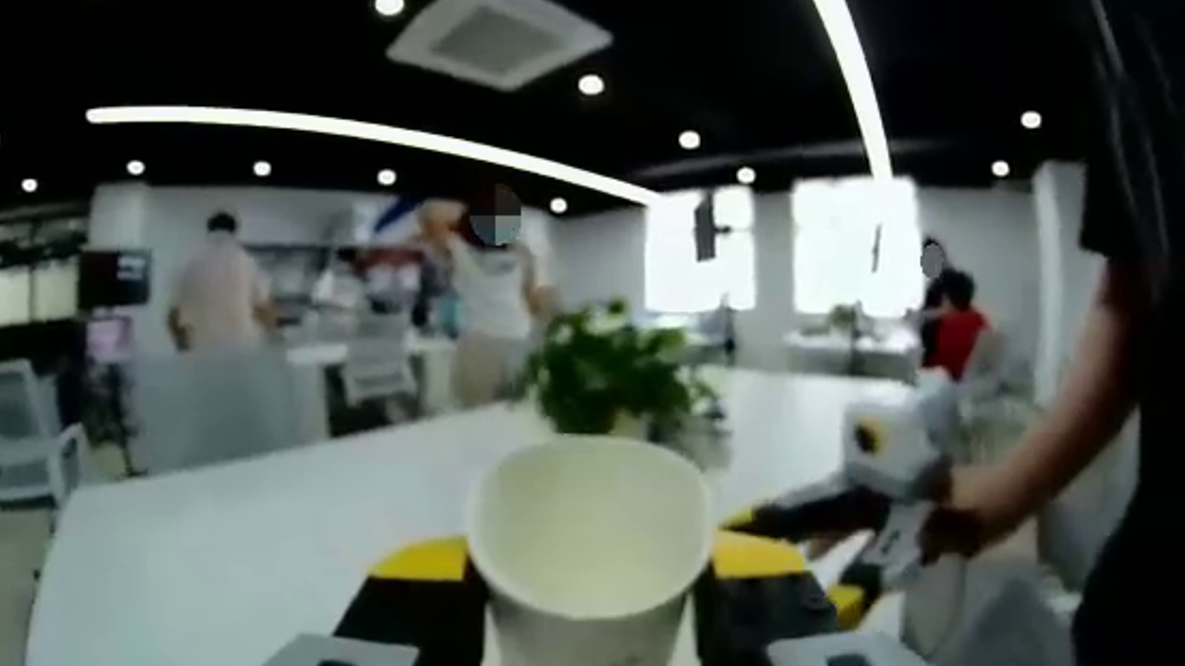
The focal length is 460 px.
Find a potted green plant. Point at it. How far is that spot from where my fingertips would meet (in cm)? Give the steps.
Where the fingertips would meet: at (567, 519), depth ≈ 12.4 cm
Potted green plant: at (603, 374), depth ≈ 77.5 cm
Forward = object depth − fingertip depth = 77.5 − 12.4 = 65.1 cm
Right of the fingertips ≈ 4.7 cm
Down from the fingertips ≈ 0.2 cm
Total distance = √(forward² + right² + down²) = √(65.1² + 4.7² + 0.2²) = 65.3 cm
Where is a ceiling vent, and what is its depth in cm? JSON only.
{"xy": [490, 33], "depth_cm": 194.2}
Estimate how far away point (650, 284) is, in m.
6.257
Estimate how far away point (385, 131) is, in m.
3.259
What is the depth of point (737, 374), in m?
1.874
